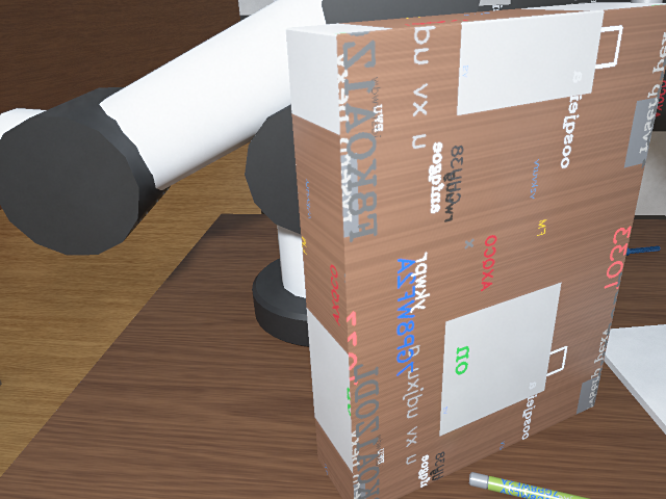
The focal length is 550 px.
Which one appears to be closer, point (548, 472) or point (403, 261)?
point (403, 261)

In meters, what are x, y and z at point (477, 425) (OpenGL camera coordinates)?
(0.093, -0.114, -0.358)

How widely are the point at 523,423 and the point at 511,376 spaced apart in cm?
5.0

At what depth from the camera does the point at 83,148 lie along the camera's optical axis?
390 mm

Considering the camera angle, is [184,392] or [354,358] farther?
[184,392]

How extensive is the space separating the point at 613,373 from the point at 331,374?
267mm

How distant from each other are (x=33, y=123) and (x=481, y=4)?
2.295 feet

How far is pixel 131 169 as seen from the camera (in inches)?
15.62

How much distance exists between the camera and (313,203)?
0.278 m

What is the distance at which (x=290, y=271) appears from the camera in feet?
1.665

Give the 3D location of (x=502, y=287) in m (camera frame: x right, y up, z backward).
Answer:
(0.097, -0.022, -0.317)

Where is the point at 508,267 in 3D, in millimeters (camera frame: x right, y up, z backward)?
(99, -10, -313)

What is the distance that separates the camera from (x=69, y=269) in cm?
261.7

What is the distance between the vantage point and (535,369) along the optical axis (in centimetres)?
36.3

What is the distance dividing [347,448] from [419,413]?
0.048 m

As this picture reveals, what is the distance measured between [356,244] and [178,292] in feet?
1.272

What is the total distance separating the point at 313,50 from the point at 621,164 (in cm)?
20.1

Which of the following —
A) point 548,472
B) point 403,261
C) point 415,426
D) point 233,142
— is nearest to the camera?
point 403,261

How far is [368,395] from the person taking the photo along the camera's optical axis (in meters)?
0.302

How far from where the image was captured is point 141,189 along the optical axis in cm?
40.7

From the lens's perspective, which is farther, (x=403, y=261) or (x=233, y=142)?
(x=233, y=142)

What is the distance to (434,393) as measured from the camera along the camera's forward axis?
0.326 metres

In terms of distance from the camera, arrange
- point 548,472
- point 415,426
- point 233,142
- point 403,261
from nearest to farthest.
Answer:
point 403,261
point 415,426
point 548,472
point 233,142
